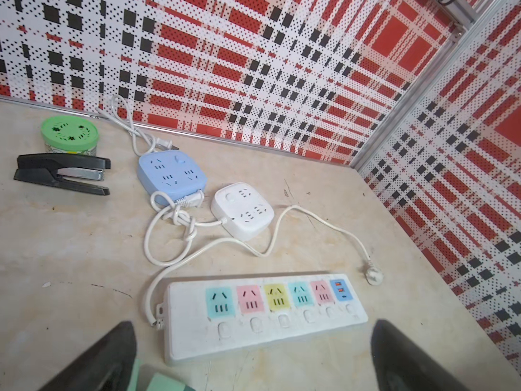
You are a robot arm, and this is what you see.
In the direction the gripper is pointing, would moving 10 centimeters take the fingertips beyond the round green tin located at column 70, row 134?
Answer:
no
Gripper needs clearance from the round green tin located at column 70, row 134. Right or left?
Answer:
right
